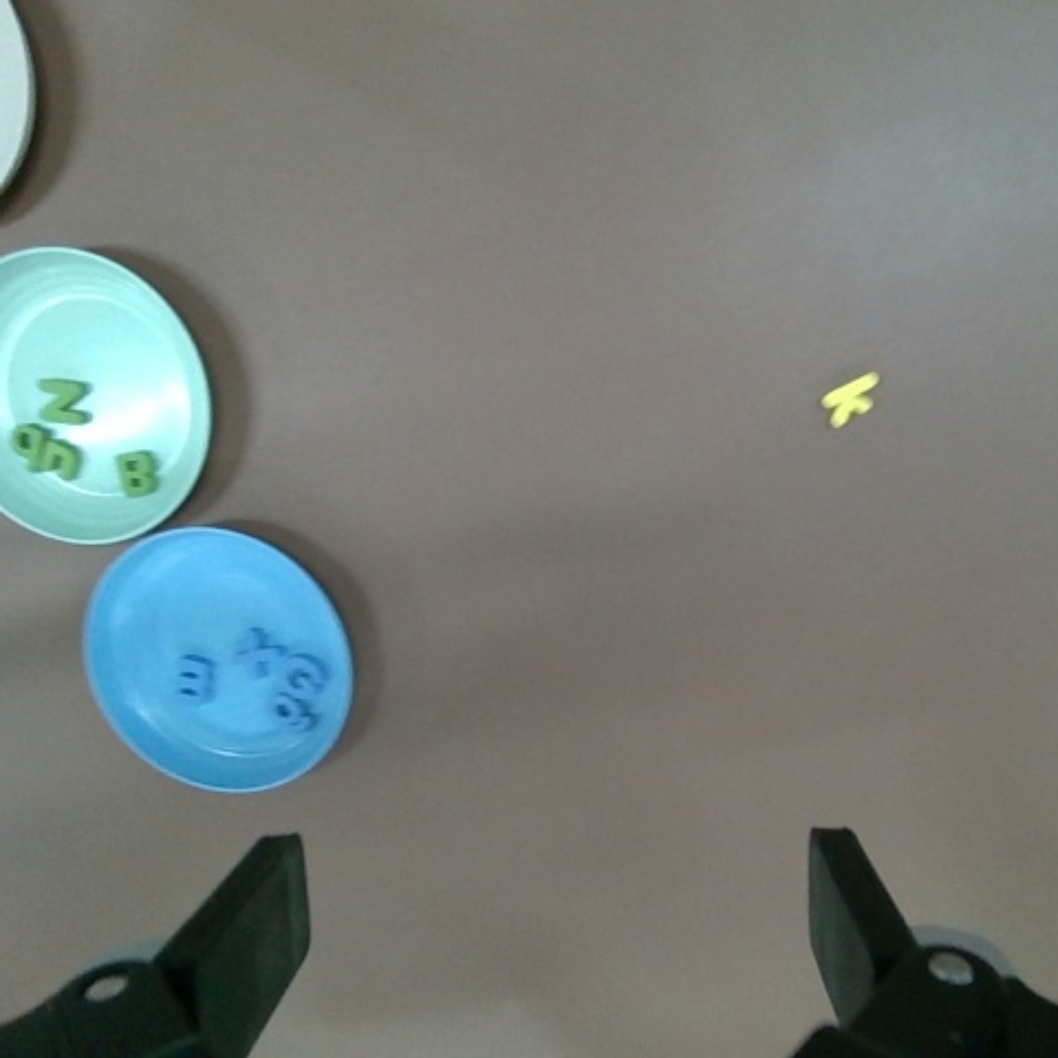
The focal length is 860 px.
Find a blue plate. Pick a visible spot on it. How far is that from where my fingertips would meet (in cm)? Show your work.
Where the fingertips would meet: at (561, 843), depth ≈ 16.4 cm
Blue plate: at (219, 662), depth ≈ 62.3 cm
Forward = object depth − fingertip depth = 62.3 − 16.4 = 45.9 cm
Right of the fingertips ≈ -28.1 cm
Down from the fingertips ≈ 3.5 cm
Distance = √(forward² + right² + down²) = √(45.9² + (-28.1)² + 3.5²) = 53.9 cm
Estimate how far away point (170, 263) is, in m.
0.568
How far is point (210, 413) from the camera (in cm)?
58.7
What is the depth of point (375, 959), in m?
0.669
